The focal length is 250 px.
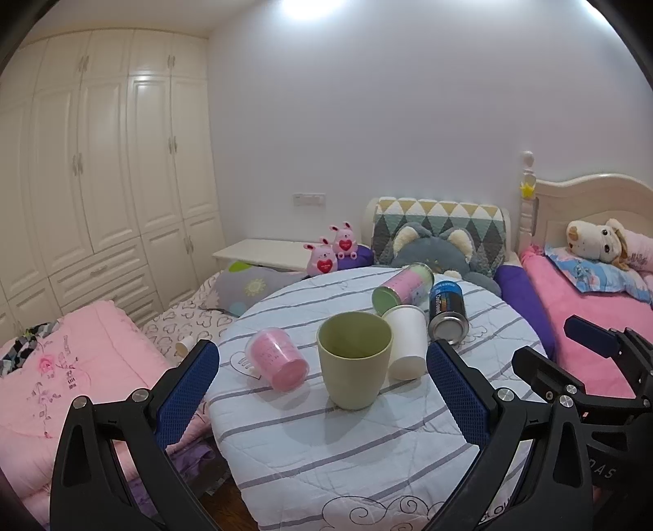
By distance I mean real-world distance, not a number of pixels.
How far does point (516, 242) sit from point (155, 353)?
5.387 feet

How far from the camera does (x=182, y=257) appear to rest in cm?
176.1

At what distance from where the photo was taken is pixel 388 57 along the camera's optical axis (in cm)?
95.3

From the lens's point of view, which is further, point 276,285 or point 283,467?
point 276,285

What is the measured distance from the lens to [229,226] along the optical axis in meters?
2.024

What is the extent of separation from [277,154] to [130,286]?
1.380m

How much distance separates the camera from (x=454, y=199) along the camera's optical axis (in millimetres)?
1117

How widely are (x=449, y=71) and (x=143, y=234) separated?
212.6 cm

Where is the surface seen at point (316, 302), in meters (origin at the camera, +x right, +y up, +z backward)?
(-0.010, -0.068, -0.500)

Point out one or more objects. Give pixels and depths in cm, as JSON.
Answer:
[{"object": "green cup", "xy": [354, 360], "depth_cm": 21.2}, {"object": "round quilted table", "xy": [367, 449], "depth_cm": 20.5}, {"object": "toppled pink cup", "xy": [278, 360], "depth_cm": 28.1}]

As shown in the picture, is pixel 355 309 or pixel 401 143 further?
pixel 401 143

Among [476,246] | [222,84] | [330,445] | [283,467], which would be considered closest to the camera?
[283,467]

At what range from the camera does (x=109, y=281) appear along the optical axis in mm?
1249

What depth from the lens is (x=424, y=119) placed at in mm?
1024

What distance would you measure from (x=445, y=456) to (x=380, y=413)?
0.309 feet

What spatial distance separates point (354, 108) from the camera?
1.180 m

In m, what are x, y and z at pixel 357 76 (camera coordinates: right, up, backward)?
(0.202, 1.053, -1.084)

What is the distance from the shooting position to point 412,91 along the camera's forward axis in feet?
3.233
